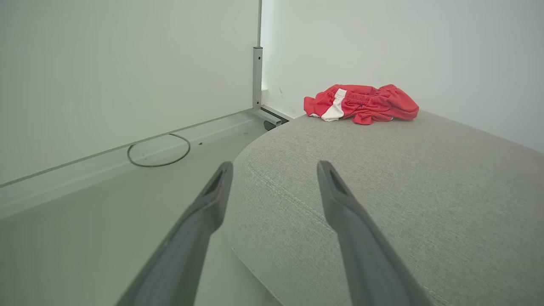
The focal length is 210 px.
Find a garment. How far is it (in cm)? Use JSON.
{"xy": [365, 102], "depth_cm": 41.6}
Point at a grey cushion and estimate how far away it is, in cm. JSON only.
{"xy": [444, 181], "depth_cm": 27.7}
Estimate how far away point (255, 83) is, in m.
0.991
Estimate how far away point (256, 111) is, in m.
1.078
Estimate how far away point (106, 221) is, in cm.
56.2
